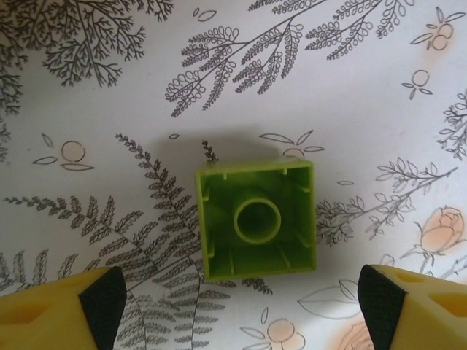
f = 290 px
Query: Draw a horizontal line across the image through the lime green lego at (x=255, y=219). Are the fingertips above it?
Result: No.
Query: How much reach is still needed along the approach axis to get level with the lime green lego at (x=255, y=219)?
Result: 0.4 in from the fingertips.
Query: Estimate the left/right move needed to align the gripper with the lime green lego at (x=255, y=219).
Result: Maybe 0.2 in right.
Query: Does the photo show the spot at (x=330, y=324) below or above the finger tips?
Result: In the photo, the spot at (x=330, y=324) is below the finger tips.
